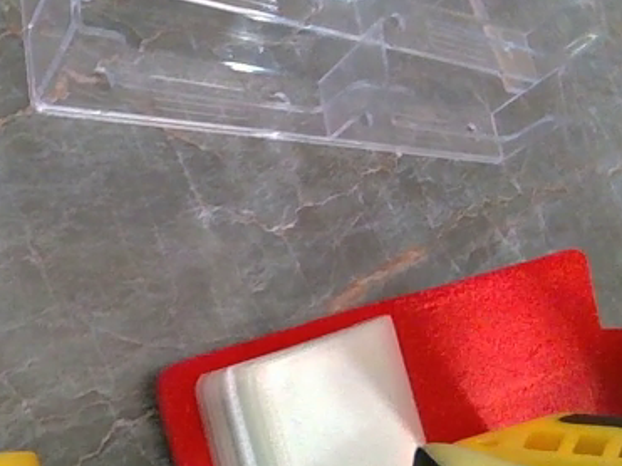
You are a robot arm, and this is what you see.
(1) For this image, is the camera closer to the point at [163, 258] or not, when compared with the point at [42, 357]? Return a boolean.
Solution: False
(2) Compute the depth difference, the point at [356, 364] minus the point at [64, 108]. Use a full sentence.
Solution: The camera's distance to the point at [356, 364] is greater than its distance to the point at [64, 108] by 2.5 centimetres.
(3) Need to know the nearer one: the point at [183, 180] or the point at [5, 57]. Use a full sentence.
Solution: Of the two, the point at [183, 180] and the point at [5, 57], the one nearest the camera is the point at [5, 57].
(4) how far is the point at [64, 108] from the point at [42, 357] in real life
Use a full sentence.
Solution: The straight-line distance between the point at [42, 357] and the point at [64, 108] is 6.3 centimetres.
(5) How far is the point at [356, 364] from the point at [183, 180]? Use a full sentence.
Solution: Measured in 3D, the distance from the point at [356, 364] to the point at [183, 180] is 7.1 centimetres.
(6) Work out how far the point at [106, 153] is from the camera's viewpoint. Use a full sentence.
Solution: Measured from the camera, the point at [106, 153] is 16.8 centimetres away.
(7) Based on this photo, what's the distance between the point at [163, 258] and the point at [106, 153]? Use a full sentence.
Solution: The Euclidean distance from the point at [163, 258] to the point at [106, 153] measures 3.2 centimetres.
